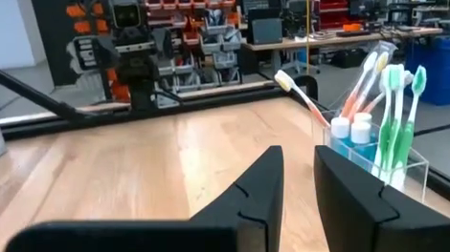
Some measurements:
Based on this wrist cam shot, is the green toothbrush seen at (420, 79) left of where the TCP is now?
nope

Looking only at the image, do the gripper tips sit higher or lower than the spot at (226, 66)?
lower

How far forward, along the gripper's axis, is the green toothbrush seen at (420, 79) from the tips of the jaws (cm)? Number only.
25.9

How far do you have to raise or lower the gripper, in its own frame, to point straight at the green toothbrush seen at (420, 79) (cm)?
down 4.6

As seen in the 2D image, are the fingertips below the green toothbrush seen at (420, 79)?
yep

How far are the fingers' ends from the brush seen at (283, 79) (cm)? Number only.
35.4

